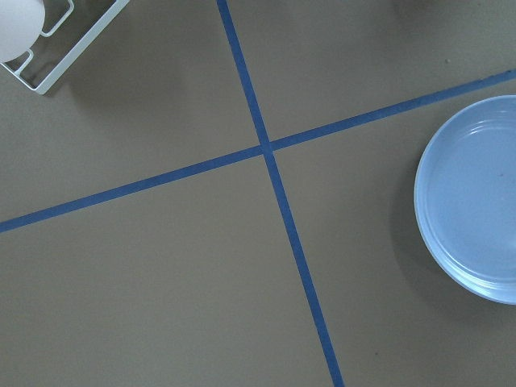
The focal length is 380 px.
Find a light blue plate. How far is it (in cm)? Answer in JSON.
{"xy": [476, 201], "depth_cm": 38.0}
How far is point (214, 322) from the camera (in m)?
0.37
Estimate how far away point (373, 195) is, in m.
0.38
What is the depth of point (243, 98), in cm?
38.3
